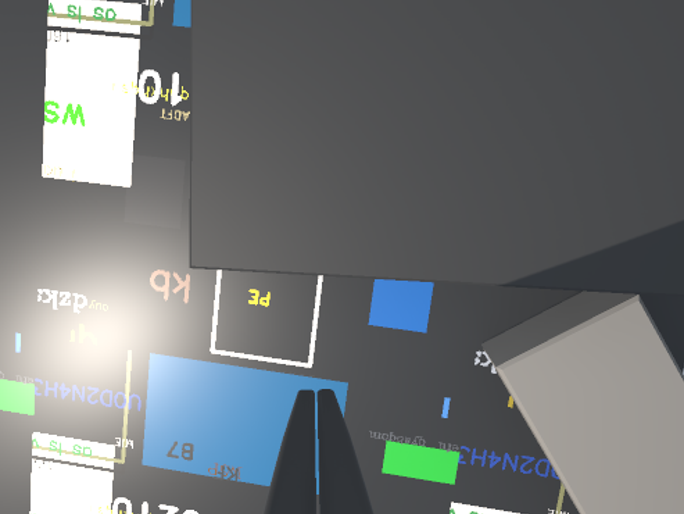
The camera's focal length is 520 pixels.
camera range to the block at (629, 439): 7.1 in.
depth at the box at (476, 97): 5.2 in.
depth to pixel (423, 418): 8.3 in.
